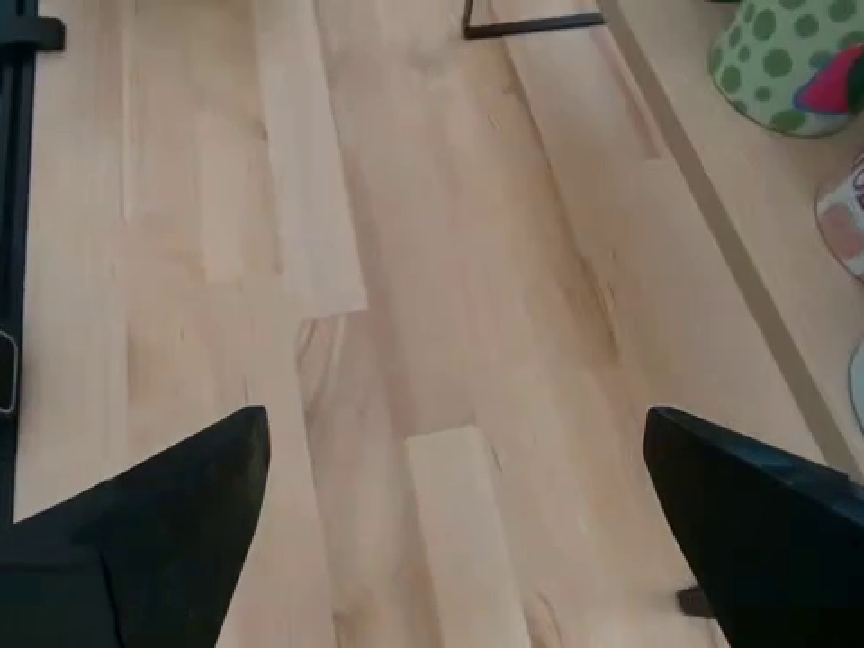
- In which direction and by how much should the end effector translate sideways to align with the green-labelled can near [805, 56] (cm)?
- 12.5 centimetres to the right
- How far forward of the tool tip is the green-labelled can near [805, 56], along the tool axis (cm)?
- 12.4 centimetres
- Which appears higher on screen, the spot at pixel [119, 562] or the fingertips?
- The fingertips
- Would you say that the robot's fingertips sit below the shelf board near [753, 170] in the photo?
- Yes
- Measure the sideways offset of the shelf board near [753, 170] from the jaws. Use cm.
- 11.6 centimetres to the right
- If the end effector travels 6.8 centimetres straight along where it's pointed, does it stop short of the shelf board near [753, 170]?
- Yes
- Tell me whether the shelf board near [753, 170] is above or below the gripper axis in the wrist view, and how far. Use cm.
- 3.5 centimetres up
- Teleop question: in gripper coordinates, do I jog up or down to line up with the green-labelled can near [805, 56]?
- Up
